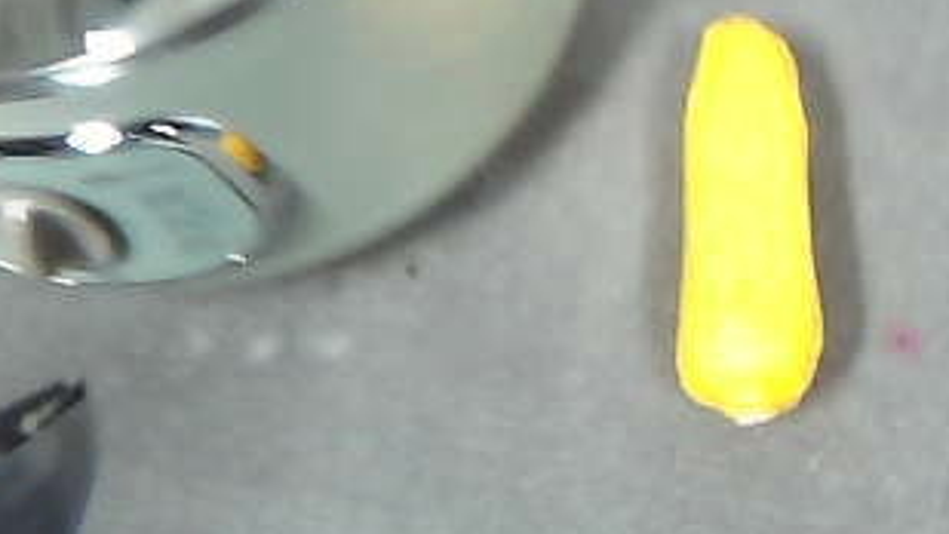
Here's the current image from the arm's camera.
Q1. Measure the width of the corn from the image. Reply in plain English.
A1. I'd put it at 3.9 centimetres.

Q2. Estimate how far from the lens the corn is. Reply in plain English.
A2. Close to 39.7 centimetres.

